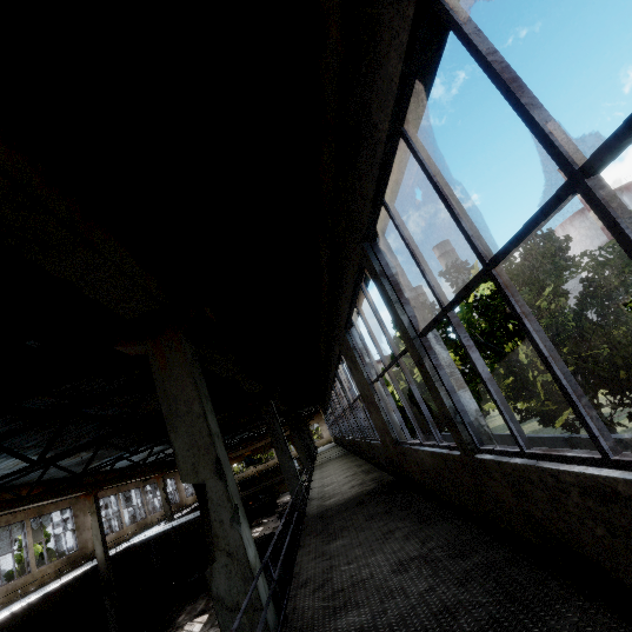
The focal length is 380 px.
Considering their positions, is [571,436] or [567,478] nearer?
[567,478]

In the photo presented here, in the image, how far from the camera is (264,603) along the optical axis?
3.95 meters

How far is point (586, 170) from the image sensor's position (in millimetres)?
1613

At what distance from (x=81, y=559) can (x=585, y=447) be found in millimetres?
27772

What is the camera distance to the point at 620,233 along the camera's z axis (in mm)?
1590

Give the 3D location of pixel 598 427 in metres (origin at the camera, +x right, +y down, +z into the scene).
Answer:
(1.58, 0.62, 2.23)

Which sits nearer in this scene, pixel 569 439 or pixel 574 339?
pixel 569 439

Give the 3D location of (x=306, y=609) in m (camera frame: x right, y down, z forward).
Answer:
(-0.12, 3.34, 4.40)

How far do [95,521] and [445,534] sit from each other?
23.4 m

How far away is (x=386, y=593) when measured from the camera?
13.1 feet

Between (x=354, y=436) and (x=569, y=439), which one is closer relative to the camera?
(x=569, y=439)

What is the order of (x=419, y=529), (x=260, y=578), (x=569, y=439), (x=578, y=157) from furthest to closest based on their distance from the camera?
(x=569, y=439)
(x=419, y=529)
(x=260, y=578)
(x=578, y=157)

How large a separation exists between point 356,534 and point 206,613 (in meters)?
18.0

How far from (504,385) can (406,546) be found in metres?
12.4

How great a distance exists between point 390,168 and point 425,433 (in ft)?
78.0

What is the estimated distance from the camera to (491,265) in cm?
250

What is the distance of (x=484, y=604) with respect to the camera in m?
3.19

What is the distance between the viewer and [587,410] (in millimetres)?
2256

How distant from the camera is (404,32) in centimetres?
226

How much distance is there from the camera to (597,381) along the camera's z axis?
1461 centimetres

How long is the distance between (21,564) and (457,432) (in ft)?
178

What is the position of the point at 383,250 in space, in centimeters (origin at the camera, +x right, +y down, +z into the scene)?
(82, -82, 468)

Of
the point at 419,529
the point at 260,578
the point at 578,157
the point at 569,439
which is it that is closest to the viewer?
the point at 578,157
